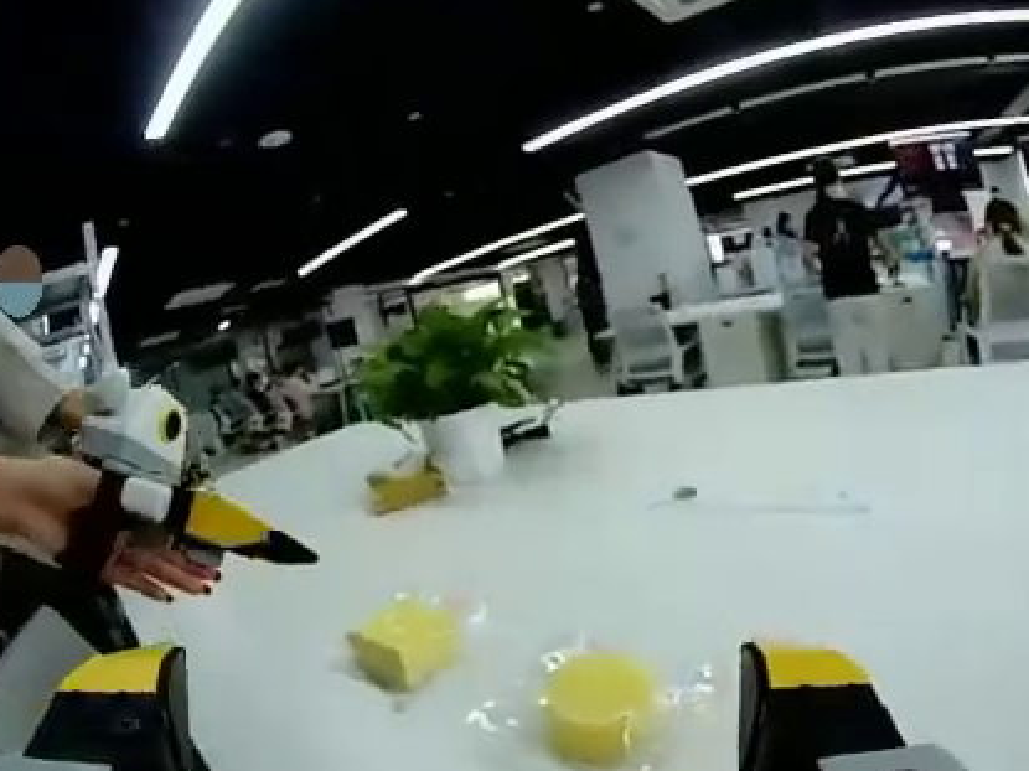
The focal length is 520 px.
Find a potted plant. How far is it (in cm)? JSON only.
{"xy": [440, 375], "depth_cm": 85.8}
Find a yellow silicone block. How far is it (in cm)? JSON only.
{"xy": [598, 697], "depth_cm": 29.0}
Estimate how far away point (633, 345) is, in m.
3.681
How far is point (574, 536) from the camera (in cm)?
61.7
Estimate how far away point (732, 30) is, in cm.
263.6
